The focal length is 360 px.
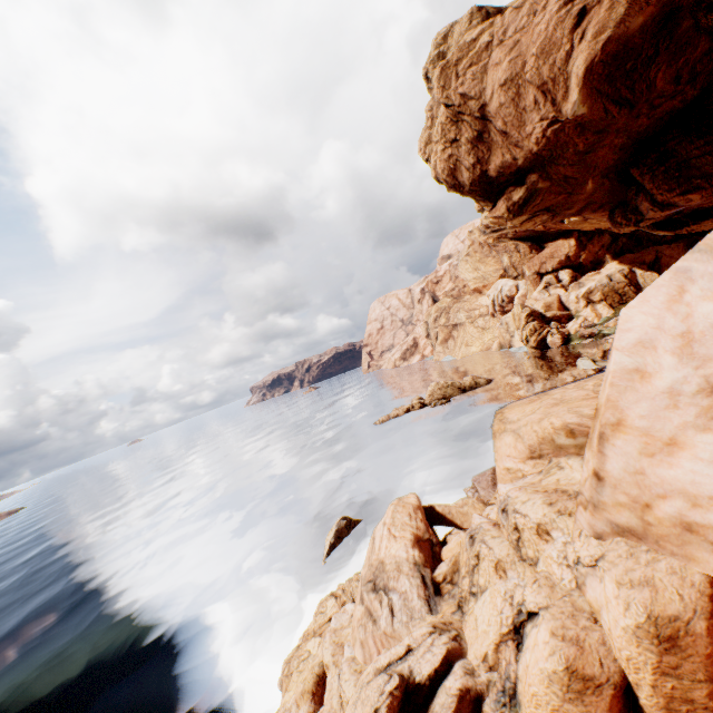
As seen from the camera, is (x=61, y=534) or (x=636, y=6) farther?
(x=61, y=534)

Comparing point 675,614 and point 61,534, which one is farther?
point 61,534

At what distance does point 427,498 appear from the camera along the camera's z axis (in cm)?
2381

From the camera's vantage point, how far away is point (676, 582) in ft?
15.1

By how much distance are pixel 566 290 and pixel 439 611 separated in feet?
216

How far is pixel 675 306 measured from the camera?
15.8 ft

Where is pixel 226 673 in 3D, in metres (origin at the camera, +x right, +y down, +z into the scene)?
(-5.58, 13.63, 15.34)

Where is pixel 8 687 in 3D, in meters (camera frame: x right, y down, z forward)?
(-19.76, 18.81, 20.23)

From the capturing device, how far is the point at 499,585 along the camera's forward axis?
23.4 ft

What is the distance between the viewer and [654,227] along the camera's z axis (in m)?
34.8

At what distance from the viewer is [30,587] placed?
119ft

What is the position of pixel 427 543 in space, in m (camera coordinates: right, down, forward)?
(2.00, 5.27, 10.06)

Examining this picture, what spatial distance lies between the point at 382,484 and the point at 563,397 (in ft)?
73.0

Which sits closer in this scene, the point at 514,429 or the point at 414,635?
the point at 414,635

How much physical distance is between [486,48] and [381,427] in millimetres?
39658

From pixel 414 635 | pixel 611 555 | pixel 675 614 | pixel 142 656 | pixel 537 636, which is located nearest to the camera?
pixel 675 614

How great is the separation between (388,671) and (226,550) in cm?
2477

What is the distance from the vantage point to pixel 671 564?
479cm

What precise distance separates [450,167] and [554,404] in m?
32.8

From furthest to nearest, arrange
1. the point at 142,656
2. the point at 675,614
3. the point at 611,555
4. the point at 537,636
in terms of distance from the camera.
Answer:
the point at 142,656 > the point at 537,636 > the point at 611,555 > the point at 675,614

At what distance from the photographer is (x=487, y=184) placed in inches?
1346

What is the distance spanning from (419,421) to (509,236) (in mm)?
51474

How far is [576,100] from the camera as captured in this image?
79.2 ft
